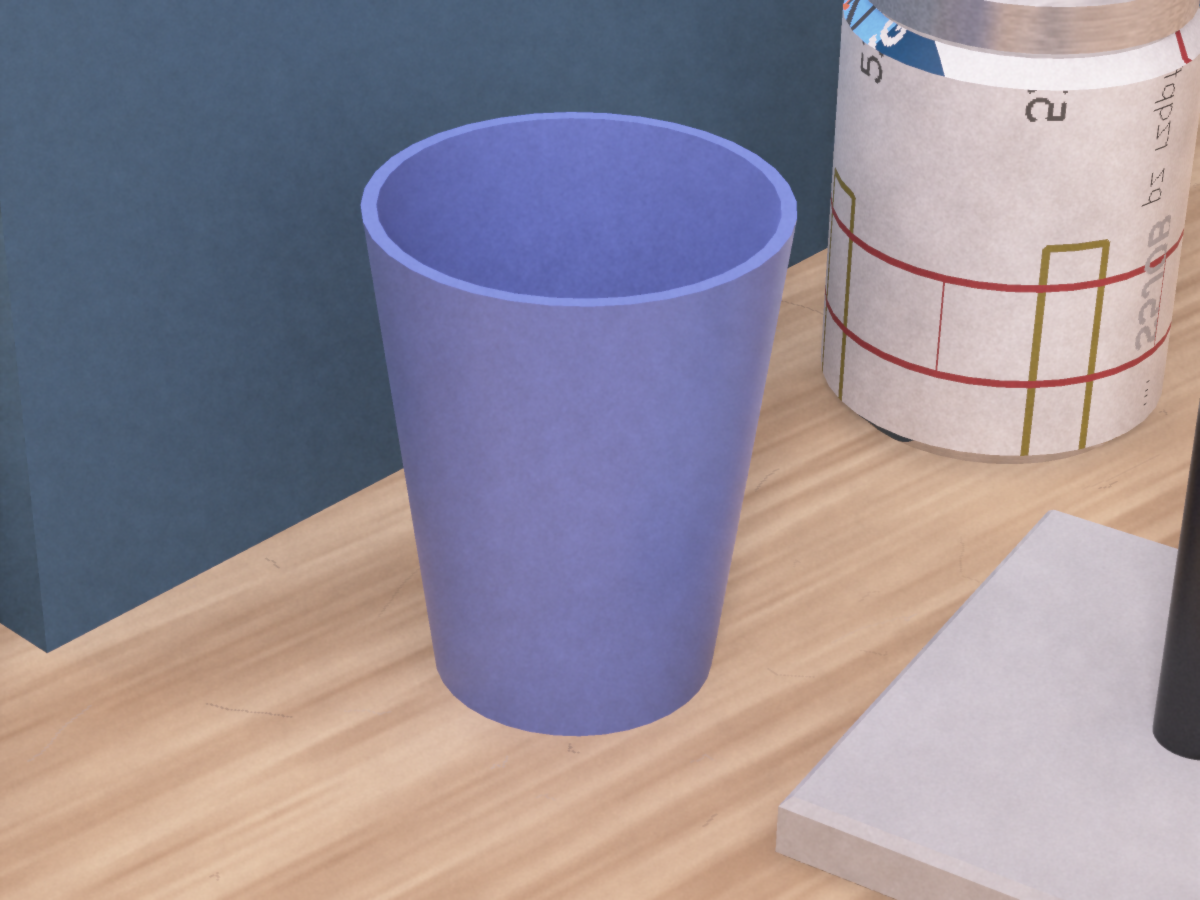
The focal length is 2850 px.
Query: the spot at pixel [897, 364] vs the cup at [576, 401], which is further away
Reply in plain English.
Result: The spot at pixel [897, 364].
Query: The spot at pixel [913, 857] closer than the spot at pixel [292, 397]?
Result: Yes
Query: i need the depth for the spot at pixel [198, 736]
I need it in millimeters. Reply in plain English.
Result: It's about 580 mm away.
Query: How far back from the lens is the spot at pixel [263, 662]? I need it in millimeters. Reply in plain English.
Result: I'd say 603 mm.
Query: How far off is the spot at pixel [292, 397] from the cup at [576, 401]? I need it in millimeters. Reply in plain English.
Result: Looks like 121 mm.
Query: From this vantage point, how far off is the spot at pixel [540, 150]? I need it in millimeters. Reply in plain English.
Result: Looks like 588 mm.
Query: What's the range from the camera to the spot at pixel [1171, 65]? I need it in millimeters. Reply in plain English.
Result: Roughly 630 mm from the viewpoint.
